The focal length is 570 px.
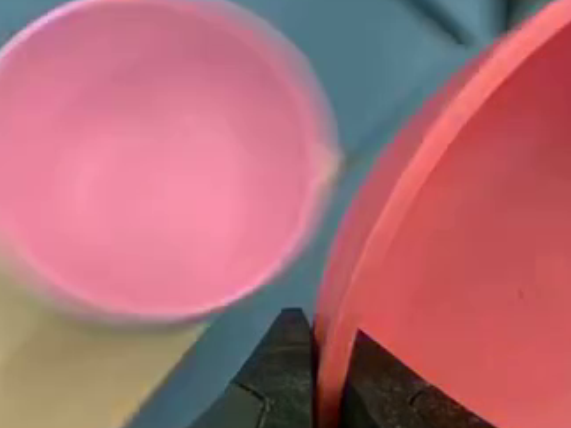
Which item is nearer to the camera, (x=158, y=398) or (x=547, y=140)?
(x=547, y=140)

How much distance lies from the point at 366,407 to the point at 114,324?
0.939ft

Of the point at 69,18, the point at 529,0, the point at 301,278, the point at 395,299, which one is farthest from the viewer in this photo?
the point at 301,278

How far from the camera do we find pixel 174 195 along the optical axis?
29.1 centimetres

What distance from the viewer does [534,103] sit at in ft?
0.39

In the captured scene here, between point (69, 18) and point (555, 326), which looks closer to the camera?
point (555, 326)

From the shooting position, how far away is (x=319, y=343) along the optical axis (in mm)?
89

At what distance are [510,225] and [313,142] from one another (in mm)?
154

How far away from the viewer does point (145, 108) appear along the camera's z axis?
29.1cm

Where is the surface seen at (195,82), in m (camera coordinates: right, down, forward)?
(-0.046, -0.067, 0.290)

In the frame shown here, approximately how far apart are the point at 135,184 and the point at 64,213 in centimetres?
3.9

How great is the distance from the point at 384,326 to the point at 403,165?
45 mm

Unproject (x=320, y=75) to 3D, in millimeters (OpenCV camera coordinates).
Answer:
(29, -118, 492)

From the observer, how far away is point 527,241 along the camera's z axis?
133mm

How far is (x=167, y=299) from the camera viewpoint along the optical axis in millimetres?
249

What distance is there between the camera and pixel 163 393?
36.1 cm

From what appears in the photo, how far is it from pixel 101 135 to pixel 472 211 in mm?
212

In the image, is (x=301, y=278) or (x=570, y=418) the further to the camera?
(x=301, y=278)

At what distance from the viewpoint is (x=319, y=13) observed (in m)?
0.52

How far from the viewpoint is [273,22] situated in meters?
0.49

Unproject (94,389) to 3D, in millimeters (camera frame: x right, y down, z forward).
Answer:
(-109, 100, 313)

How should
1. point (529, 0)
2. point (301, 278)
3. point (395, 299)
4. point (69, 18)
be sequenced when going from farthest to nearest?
point (301, 278)
point (529, 0)
point (69, 18)
point (395, 299)

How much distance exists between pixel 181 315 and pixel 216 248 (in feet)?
0.16
